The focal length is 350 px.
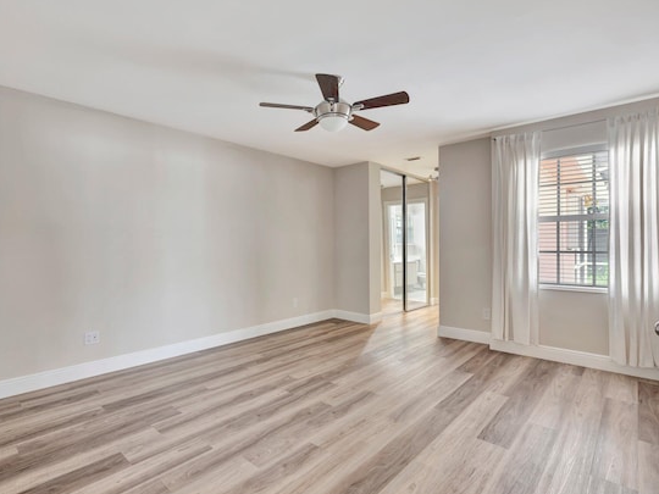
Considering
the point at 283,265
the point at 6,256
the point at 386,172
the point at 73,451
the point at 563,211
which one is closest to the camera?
the point at 73,451

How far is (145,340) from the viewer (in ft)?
11.4

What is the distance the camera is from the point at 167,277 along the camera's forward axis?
3.65 meters

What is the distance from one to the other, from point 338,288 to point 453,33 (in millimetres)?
4141

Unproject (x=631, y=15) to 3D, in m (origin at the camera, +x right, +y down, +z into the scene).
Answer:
(1.67, -1.29, 2.06)

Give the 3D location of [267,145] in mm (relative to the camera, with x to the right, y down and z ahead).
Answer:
(-795, -1291, 4439)

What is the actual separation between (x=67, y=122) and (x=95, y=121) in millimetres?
233

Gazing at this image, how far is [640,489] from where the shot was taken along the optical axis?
6.08ft

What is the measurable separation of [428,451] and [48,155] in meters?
3.65

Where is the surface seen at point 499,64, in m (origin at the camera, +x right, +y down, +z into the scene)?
(1.19, -1.29, 2.55)

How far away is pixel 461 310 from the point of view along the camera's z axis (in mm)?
4511

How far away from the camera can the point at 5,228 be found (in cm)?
263

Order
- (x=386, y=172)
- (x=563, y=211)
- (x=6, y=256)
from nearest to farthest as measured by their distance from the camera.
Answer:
1. (x=6, y=256)
2. (x=563, y=211)
3. (x=386, y=172)

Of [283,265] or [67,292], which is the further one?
[283,265]

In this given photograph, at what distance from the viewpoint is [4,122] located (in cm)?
262

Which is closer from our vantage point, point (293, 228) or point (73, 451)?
point (73, 451)

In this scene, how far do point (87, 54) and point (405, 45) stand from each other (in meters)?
2.11

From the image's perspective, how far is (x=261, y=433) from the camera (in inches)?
88.9

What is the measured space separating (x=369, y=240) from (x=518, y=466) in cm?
366

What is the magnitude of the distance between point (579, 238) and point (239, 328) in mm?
3883

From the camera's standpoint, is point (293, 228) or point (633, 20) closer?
point (633, 20)

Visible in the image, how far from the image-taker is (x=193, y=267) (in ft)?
12.7

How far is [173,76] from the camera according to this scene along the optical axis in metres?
2.58
